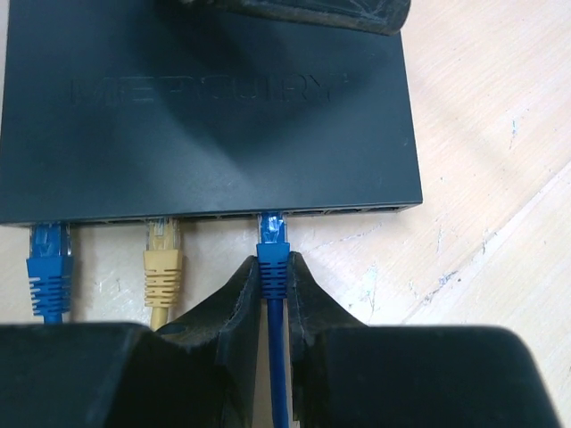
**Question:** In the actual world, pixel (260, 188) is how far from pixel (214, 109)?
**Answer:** approximately 3.6 cm

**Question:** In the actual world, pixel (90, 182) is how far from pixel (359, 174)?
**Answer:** approximately 10.2 cm

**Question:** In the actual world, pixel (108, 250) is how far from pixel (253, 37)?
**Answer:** approximately 10.8 cm

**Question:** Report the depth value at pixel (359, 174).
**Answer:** approximately 14.1 cm

